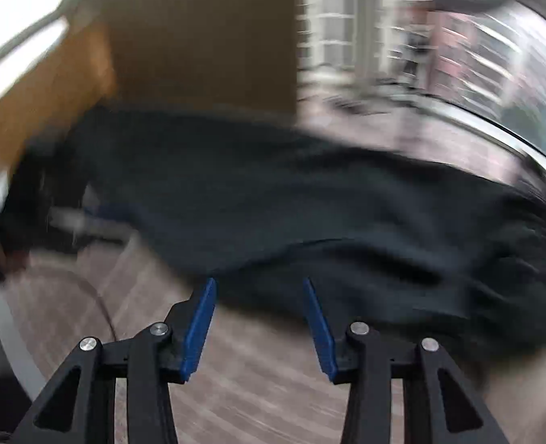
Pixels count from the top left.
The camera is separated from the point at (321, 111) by 0.376 metres.
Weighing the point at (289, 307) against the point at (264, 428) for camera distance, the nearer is the point at (264, 428).
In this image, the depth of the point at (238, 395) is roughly 0.165 metres.
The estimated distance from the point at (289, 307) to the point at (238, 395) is 0.089 metres.
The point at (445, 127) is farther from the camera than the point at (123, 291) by 0.107 metres.
